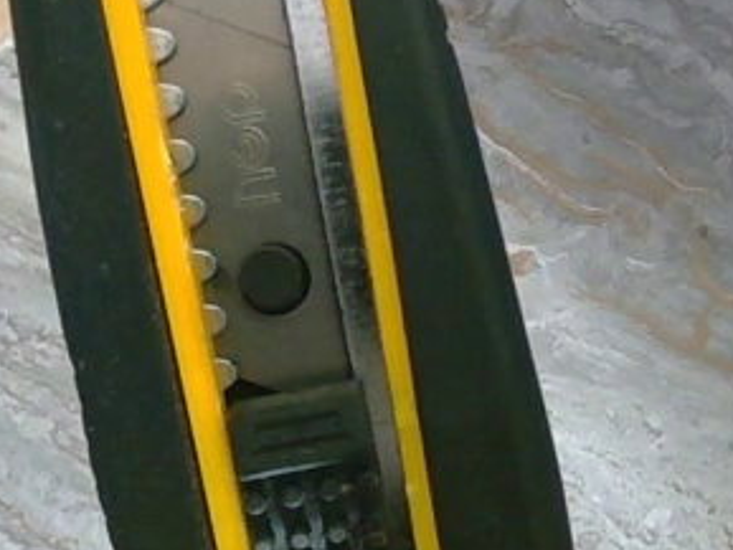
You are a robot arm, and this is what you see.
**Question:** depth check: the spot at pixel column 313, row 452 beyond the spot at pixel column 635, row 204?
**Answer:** Nope

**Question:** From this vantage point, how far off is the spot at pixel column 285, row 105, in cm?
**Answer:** Approx. 7.6 cm

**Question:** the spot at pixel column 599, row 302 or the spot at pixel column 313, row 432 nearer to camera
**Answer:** The spot at pixel column 313, row 432

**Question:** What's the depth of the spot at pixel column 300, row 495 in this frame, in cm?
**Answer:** Approx. 7.7 cm

